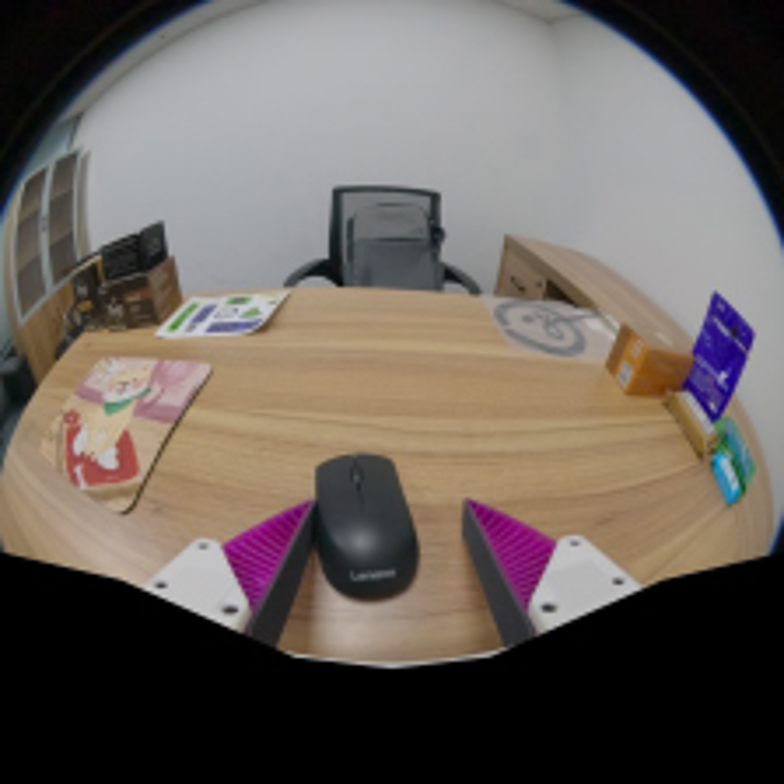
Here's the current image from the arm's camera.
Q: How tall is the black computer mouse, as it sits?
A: About 40 millimetres
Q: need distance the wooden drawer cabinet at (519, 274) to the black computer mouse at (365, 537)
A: About 1097 millimetres
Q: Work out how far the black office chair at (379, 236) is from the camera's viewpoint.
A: About 943 millimetres
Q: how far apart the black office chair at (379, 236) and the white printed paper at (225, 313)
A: About 700 millimetres
